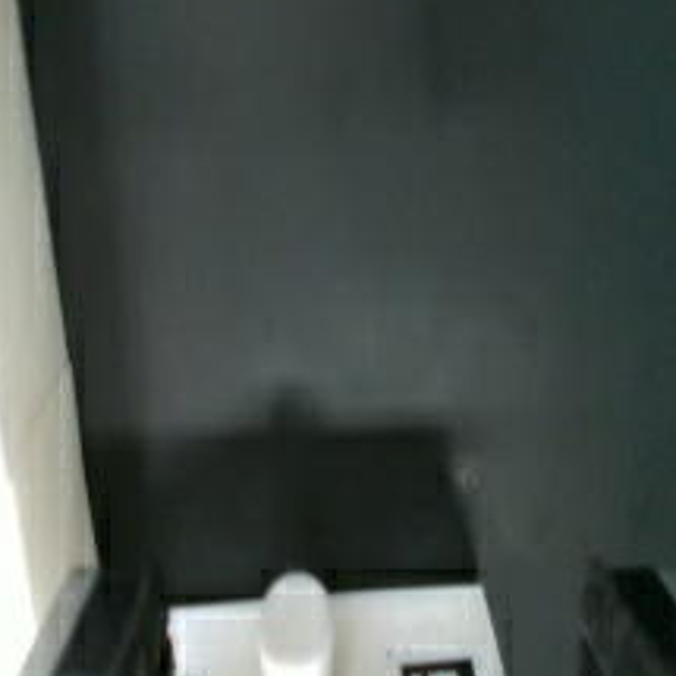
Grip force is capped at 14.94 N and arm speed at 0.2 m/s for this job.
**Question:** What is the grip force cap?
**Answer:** 14.94 N

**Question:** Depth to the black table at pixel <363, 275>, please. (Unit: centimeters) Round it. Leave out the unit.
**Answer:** 13

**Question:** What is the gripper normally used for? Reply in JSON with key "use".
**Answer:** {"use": "grasping and moving objects"}

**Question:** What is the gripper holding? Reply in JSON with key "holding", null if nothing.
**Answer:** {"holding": null}

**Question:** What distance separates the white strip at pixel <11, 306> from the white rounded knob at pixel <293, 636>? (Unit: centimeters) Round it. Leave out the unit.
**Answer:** 7

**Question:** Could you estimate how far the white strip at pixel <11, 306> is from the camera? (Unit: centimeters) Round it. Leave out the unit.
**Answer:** 11

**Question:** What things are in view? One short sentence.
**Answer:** A white block with a rounded knob and a black-and-white tag, a dark surface, a pale strip and two dark gripper fingers are in view.

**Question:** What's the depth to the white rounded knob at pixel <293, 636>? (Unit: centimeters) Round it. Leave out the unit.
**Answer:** 12

